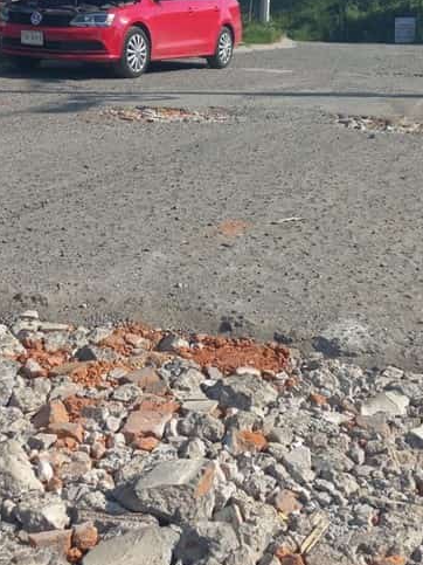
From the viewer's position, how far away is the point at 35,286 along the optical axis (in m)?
4.32

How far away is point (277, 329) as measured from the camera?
398 cm

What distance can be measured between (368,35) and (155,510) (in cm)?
3907

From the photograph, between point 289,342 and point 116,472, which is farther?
point 289,342

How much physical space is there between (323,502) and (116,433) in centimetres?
71

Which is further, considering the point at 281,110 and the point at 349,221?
the point at 281,110

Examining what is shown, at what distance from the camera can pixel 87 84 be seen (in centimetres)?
1147

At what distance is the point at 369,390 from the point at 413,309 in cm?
84

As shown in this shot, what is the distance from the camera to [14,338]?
150 inches

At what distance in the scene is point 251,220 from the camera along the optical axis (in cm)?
558

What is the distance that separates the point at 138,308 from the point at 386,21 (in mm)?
38348

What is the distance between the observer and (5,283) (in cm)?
433

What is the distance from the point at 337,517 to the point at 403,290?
190cm

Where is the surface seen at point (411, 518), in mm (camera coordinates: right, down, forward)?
(550, 644, 2716)

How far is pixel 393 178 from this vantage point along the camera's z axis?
6.84m

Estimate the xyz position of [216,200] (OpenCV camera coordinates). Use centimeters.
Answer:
(3, -51, 600)

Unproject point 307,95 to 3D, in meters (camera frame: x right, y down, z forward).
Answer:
(1.14, -2.20, 11.29)

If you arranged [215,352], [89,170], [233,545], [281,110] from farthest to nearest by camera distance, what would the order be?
[281,110]
[89,170]
[215,352]
[233,545]

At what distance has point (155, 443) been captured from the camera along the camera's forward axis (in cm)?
306

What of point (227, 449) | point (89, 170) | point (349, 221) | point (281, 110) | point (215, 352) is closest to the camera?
point (227, 449)

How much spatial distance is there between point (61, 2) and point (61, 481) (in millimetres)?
10178

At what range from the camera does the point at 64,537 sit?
2577 mm

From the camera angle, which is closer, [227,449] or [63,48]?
[227,449]
